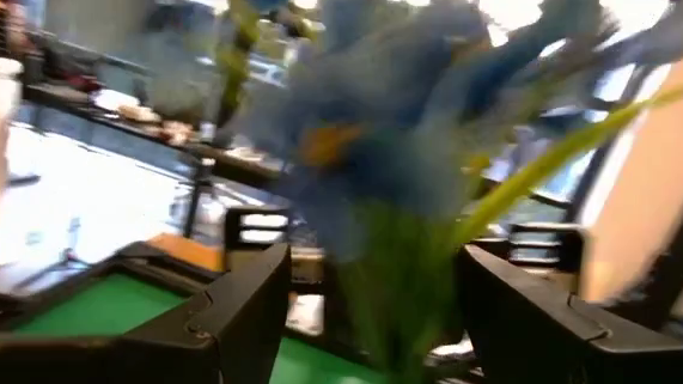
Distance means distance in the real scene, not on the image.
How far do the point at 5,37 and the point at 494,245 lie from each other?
2241mm

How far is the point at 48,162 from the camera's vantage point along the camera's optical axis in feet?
9.688

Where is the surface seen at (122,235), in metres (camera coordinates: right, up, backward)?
(-1.317, -0.259, -2.309)

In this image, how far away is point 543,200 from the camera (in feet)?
10.542

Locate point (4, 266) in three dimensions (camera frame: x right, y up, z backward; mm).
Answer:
(-1564, -344, -1767)

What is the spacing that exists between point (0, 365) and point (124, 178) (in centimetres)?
351.1

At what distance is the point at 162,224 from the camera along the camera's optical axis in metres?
2.579

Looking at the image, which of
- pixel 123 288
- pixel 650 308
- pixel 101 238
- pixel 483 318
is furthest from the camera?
pixel 101 238

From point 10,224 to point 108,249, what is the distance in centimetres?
50.5

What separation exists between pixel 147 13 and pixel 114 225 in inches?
68.75

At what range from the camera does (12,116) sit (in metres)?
1.664

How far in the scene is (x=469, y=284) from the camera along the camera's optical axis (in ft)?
0.309

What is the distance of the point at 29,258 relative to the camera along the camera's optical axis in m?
1.867

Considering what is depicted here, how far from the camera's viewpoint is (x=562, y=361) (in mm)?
62

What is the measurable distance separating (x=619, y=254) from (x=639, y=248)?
0.156 m

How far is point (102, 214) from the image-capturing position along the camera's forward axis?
2465 millimetres

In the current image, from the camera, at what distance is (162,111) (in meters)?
2.073

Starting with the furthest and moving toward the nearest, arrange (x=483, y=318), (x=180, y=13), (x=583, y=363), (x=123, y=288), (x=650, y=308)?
(x=180, y=13) → (x=123, y=288) → (x=650, y=308) → (x=483, y=318) → (x=583, y=363)

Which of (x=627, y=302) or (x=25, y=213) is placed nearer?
(x=627, y=302)

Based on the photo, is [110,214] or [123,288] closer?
[123,288]

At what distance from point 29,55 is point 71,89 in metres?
0.222

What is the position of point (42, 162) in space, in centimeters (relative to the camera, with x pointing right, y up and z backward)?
(-228.2, 22.8, -291.6)

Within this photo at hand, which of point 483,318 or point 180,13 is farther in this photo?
point 180,13
